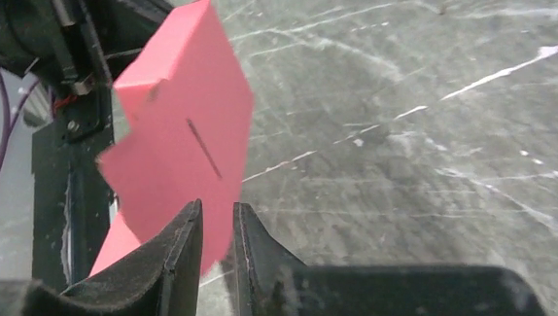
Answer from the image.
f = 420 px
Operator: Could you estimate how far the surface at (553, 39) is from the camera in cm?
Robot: Looks like 36.1 centimeters.
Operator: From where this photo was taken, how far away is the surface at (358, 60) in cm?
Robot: About 41.5 centimeters from the camera.
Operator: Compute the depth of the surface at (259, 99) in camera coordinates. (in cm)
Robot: Its depth is about 43.6 centimeters.
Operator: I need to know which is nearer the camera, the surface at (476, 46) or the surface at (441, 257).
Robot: The surface at (441, 257) is the nearer one.
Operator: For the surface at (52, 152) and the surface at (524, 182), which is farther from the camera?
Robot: It would be the surface at (52, 152).
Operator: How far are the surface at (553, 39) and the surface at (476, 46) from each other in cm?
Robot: About 5.4 centimeters.
